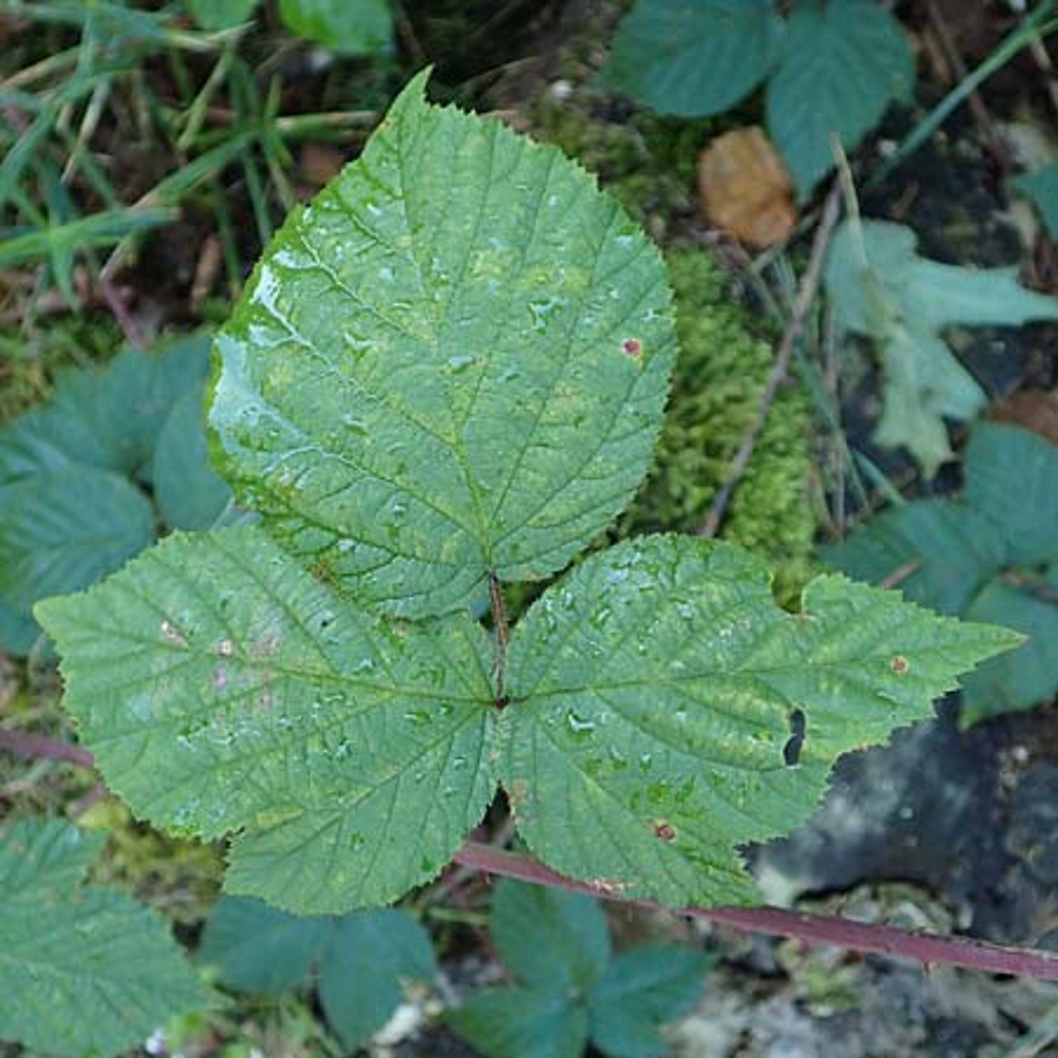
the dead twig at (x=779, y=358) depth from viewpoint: 40 centimetres
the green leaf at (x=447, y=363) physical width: 6 centimetres
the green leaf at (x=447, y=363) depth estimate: 27 centimetres
